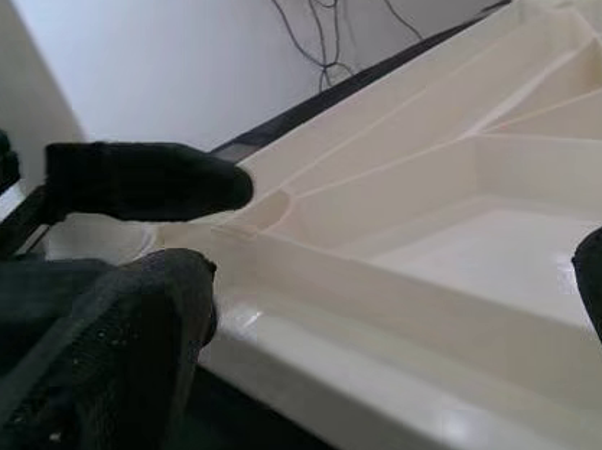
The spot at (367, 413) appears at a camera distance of seventeen centimetres.
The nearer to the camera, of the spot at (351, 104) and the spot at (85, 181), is the spot at (85, 181).
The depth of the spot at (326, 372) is eighteen centimetres.
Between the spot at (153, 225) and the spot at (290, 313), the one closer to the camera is the spot at (290, 313).
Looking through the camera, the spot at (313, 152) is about thirty-one centimetres away.
